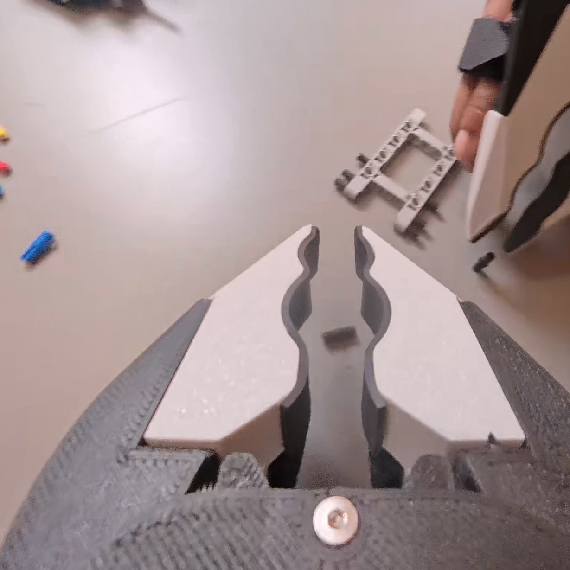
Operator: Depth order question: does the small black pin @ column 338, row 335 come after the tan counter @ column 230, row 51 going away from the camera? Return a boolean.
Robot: False
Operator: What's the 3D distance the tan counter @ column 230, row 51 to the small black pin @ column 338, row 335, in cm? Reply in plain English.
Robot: The direct distance between the tan counter @ column 230, row 51 and the small black pin @ column 338, row 335 works out to 20.2 cm.
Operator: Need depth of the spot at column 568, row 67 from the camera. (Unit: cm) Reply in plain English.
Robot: The spot at column 568, row 67 appears at a camera distance of 12.3 cm.
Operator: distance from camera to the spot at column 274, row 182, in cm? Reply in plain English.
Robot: The spot at column 274, row 182 sits 21.0 cm from the camera.
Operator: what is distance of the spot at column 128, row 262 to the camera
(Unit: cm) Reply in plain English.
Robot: In this image, the depth of the spot at column 128, row 262 is roughly 18.8 cm.
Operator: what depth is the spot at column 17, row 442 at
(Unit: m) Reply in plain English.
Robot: Looking through the camera, the spot at column 17, row 442 is about 0.160 m away.
